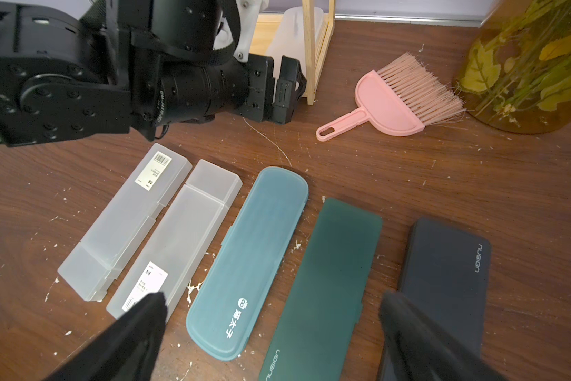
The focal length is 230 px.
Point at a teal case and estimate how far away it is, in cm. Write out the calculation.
Location: (229, 302)
Edge pixels: (220, 249), (274, 274)
Apparent size = √((274 − 220)² + (274 − 249)²) = 60 px
Real size ≈ 7.6 cm
Distance = focal length × real size ÷ apparent size = 230 × 7.6 ÷ 60 = 29.1 cm
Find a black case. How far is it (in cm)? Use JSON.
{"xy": [443, 282], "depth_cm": 23.3}
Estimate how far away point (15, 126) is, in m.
0.150
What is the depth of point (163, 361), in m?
0.272
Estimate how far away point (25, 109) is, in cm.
14.6
